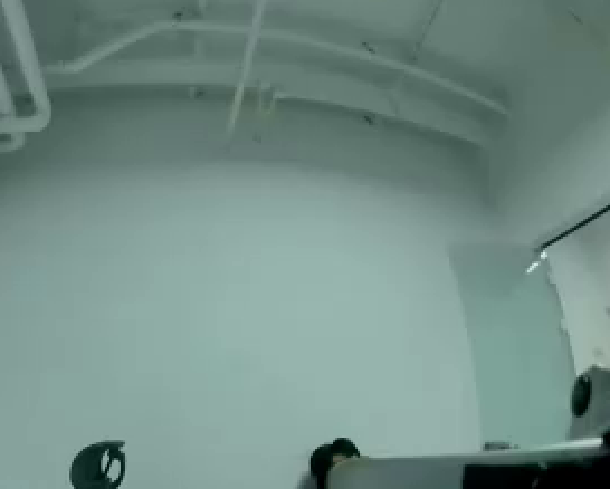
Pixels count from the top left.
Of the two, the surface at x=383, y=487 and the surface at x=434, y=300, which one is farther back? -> the surface at x=434, y=300
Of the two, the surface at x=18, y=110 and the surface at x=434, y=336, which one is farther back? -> the surface at x=434, y=336
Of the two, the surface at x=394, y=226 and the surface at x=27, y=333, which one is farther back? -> the surface at x=394, y=226
